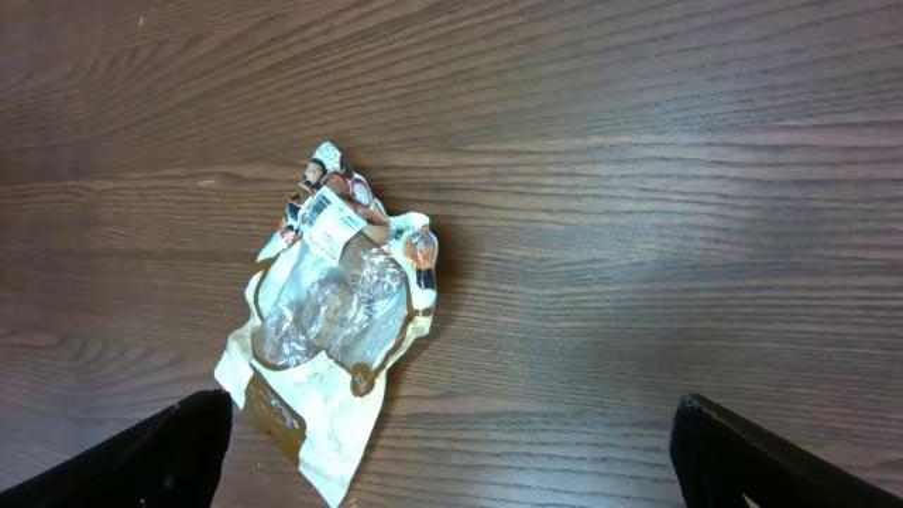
### How far does the TCP still need to travel forward to reach the level of the packet?
A) 34.4 centimeters
B) 10.6 centimeters
C) 5.9 centimeters
D) 19.1 centimeters
D

### What's the sideways correction so the jaws line up with the packet?
A) right: 7.1 centimeters
B) left: 7.1 centimeters
B

